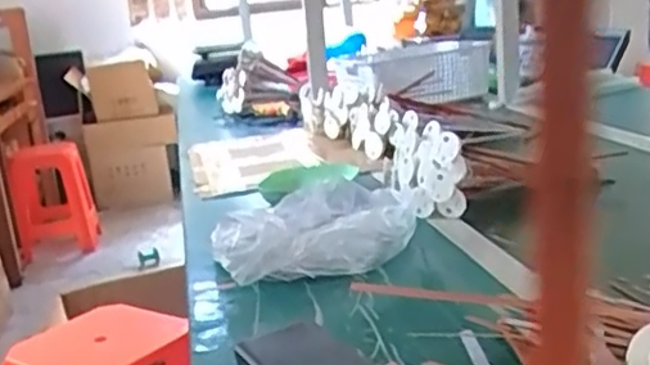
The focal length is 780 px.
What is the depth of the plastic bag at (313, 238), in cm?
86.5
